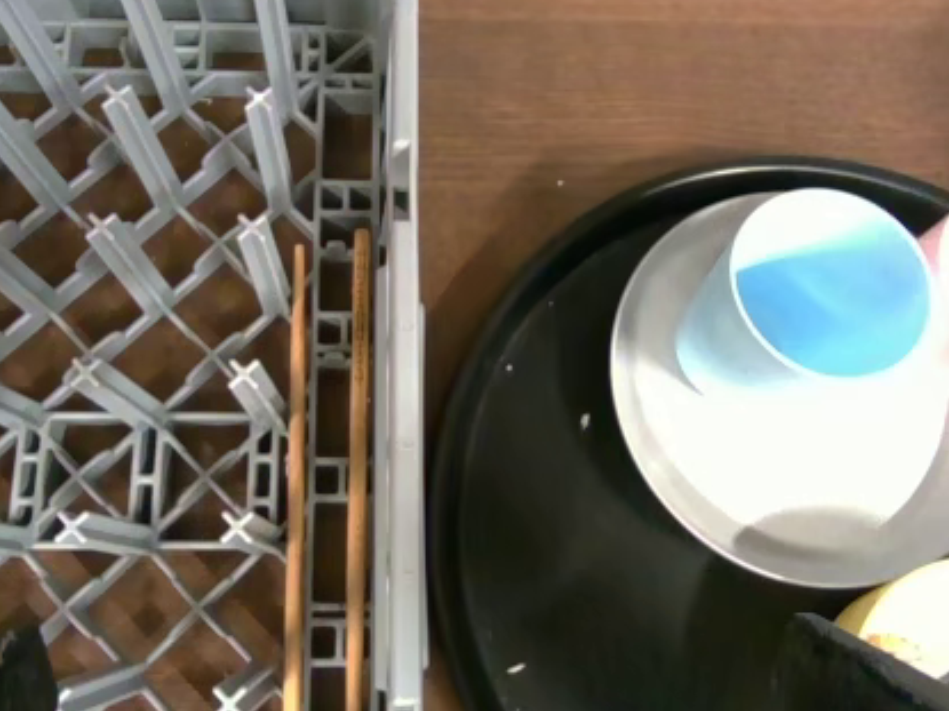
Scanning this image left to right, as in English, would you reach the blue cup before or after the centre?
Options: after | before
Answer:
after
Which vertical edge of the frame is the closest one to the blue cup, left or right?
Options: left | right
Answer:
right
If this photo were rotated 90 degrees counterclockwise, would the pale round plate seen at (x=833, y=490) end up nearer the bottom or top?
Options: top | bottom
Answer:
top
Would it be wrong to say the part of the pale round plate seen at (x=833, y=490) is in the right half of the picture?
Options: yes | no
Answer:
no
